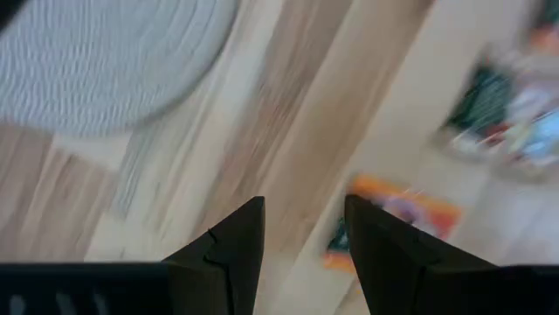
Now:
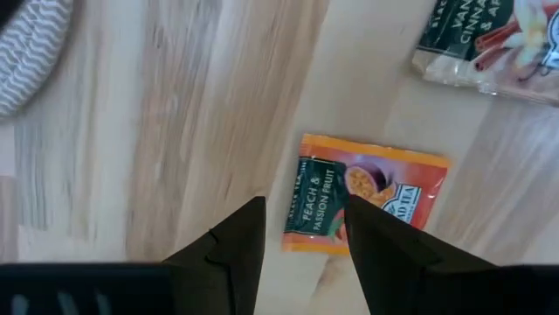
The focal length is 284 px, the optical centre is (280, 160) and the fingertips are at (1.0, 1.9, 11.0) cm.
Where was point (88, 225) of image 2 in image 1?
[162, 221]
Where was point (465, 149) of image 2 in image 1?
[472, 203]
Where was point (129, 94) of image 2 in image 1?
[232, 122]
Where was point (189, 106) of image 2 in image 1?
[275, 138]
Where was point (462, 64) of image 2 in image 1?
[474, 144]
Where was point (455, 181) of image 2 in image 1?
[463, 225]
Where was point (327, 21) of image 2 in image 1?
[388, 98]
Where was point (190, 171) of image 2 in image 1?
[261, 188]
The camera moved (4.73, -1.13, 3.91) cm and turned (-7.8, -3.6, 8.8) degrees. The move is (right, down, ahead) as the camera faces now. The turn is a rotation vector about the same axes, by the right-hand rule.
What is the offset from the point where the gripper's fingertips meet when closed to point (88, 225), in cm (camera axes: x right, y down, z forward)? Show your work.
Match in image 1: (162, 221)
Lens distortion: small
Corrected for the turn = (162, 221) rotated by (7.8, 3.6, -8.8) degrees = (192, 196)
Shift in x = 192 − 88 = 104 px
Pixels from centre = 192 − 280 = -88 px
Depth = (focal length × move right − pixels from centre × move ahead) ÷ shift = (284 × 4.73 − (-88) × 3.91) ÷ 104 = (1343.32 − (-344.08)) ÷ 104 = 1687.4 ÷ 104 = 16.2 cm
Right of the camera = (x − centre x) × depth ÷ focal length = (88 − 280) × 16.2 ÷ 284 = -11.0 cm
Down from the camera = (y − centre y) × depth ÷ focal length = (225 − 160) × 16.2 ÷ 284 = 3.7 cm
Offset = (right, down, depth) − fingertips = (-11.0, 3.7, 16.2) − (1.0, 1.9, 11.0) = (-12.0, 1.8, 5.2) cm
Between the fingers? no
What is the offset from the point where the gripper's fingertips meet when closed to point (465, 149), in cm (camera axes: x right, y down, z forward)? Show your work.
Match in image 1: (472, 203)
Lens distortion: small
Corrected for the turn = (472, 203) rotated by (7.8, 3.6, -8.8) degrees = (500, 133)
Shift in x = 500 − 465 = 35 px
Pixels from centre = 500 − 280 = 220 px
Depth = (focal length × move right − pixels from centre × move ahead) ÷ shift = (284 × 4.73 − 220 × 3.91) ÷ 35 = (1343.32 − 860.2) ÷ 35 = 483.12 ÷ 35 = 13.8 cm
Right of the camera = (x − centre x) × depth ÷ focal length = (465 − 280) × 13.8 ÷ 284 = 9.0 cm
Down from the camera = (y − centre y) × depth ÷ focal length = (149 − 160) × 13.8 ÷ 284 = -0.5 cm
Offset = (right, down, depth) − fingertips = (9.0, -0.5, 13.8) − (1.0, 1.9, 11.0) = (8.0, -2.4, 2.8) cm
Between the fingers? no
